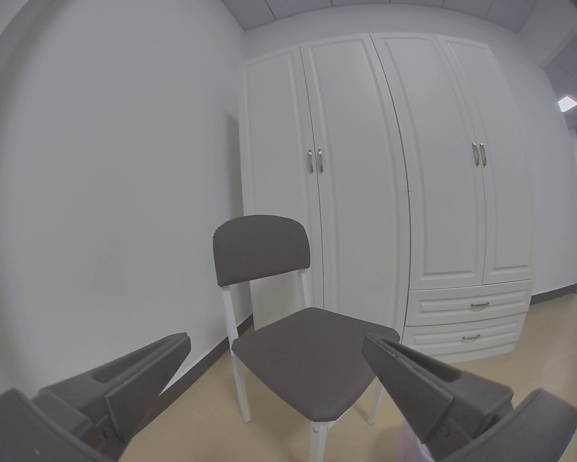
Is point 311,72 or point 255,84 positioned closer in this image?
point 311,72

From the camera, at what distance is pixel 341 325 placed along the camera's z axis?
56.3 centimetres

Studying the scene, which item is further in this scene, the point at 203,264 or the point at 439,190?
the point at 203,264

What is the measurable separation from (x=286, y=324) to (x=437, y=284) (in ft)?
2.32

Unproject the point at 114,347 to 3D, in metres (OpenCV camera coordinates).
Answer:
(-0.605, 0.402, 0.436)

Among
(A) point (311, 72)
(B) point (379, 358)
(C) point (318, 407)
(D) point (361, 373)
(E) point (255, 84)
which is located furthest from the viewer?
(E) point (255, 84)

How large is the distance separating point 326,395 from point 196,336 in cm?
80.4

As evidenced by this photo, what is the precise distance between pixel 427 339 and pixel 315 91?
4.432 ft

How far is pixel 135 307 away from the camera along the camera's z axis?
1.825 ft

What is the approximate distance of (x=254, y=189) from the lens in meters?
0.96

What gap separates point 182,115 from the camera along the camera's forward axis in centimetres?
84.3

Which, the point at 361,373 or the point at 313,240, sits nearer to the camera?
the point at 361,373

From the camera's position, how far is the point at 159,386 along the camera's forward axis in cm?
5.5

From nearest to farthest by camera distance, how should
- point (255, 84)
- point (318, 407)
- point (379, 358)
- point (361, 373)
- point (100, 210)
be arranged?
point (379, 358)
point (318, 407)
point (361, 373)
point (100, 210)
point (255, 84)

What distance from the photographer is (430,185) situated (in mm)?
730

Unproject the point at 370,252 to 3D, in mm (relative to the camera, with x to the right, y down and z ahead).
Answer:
(370, 92, 821)

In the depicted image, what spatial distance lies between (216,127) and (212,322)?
1219mm

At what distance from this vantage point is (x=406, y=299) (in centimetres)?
77.8

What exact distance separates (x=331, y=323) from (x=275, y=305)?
448 mm

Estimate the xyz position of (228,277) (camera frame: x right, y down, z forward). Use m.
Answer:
(-0.171, 0.133, 0.519)

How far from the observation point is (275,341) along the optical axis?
493mm

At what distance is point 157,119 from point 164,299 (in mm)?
821

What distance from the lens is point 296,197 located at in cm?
90.4
